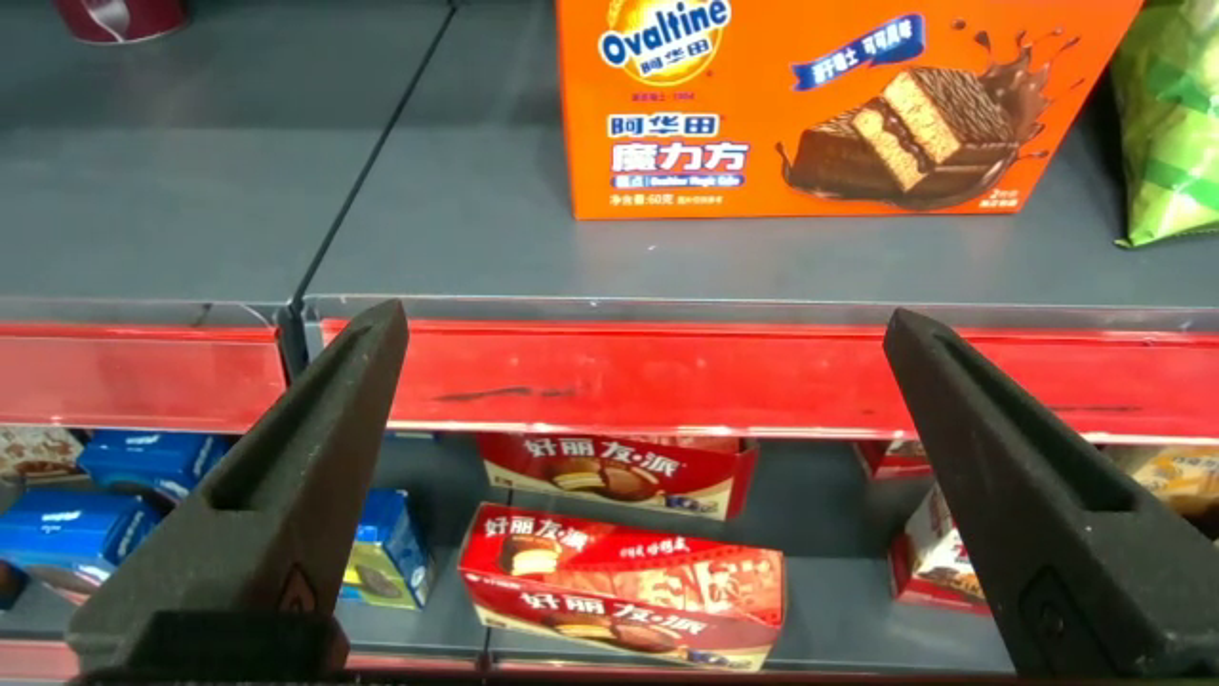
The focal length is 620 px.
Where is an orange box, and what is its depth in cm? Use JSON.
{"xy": [837, 105], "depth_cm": 21.3}
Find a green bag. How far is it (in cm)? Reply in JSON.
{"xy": [1170, 115], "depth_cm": 22.9}
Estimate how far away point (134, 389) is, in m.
0.228
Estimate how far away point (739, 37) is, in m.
0.197
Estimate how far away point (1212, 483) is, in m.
0.532
